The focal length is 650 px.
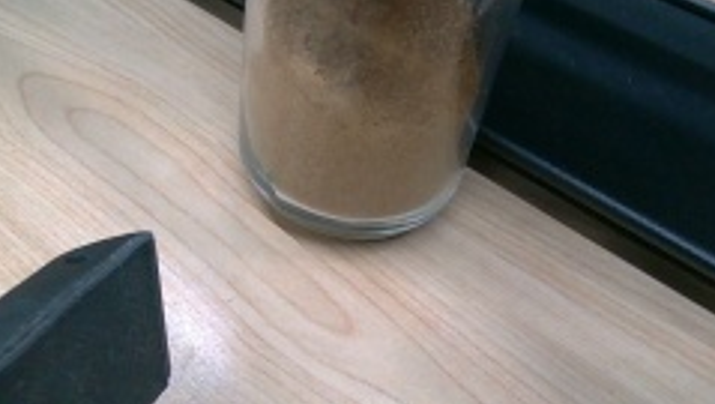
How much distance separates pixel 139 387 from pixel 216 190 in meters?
0.07

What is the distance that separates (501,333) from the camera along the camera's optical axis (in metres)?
0.11

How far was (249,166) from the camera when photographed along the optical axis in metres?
0.13

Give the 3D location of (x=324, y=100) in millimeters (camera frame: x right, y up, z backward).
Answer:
(-5, 16, -106)

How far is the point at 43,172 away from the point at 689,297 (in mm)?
130

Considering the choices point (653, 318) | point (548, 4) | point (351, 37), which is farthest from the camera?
point (548, 4)

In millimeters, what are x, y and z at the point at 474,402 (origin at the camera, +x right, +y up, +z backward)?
(19, -32, -103)

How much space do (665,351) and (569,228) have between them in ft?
0.11

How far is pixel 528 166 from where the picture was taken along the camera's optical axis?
0.14m

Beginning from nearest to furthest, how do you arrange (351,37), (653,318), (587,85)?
(351,37), (653,318), (587,85)

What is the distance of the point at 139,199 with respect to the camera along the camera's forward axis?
0.13 m

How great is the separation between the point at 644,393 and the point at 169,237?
3.50 inches

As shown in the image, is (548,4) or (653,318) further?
(548,4)

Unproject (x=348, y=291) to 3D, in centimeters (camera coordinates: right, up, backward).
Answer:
(-0.1, -1.6, -11.7)

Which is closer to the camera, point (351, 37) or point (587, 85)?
point (351, 37)

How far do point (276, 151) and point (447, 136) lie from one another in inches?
1.19

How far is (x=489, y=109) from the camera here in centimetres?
15.0

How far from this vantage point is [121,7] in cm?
17.7

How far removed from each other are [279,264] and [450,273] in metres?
0.03

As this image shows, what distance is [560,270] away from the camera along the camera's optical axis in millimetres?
129

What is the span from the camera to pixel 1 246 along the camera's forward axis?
4.42 inches

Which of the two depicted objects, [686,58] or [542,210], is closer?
[542,210]

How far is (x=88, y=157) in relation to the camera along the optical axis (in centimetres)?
13.2
